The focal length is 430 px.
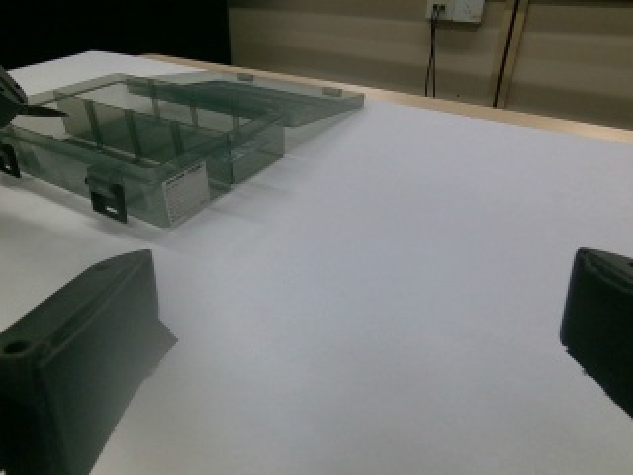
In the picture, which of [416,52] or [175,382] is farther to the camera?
[416,52]

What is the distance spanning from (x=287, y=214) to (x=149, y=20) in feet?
3.698

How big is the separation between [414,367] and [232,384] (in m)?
0.074

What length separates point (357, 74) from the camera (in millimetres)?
1619

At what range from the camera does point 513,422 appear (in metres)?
0.155

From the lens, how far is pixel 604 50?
124.8cm

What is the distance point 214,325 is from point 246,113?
0.672 feet

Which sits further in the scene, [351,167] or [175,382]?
[351,167]

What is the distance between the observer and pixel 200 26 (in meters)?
1.309

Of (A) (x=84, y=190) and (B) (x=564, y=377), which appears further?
(A) (x=84, y=190)

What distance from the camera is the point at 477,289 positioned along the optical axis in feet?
0.698

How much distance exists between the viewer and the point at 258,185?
30.6 cm

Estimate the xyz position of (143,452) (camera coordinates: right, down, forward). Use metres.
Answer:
(-0.060, 0.075, 0.150)

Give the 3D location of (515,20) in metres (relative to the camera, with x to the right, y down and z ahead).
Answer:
(0.613, -0.668, 1.307)

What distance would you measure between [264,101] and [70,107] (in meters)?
0.168

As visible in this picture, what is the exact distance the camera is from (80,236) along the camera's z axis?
257 millimetres

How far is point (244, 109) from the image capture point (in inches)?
13.60

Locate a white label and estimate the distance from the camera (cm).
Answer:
(180,192), 25.5 cm
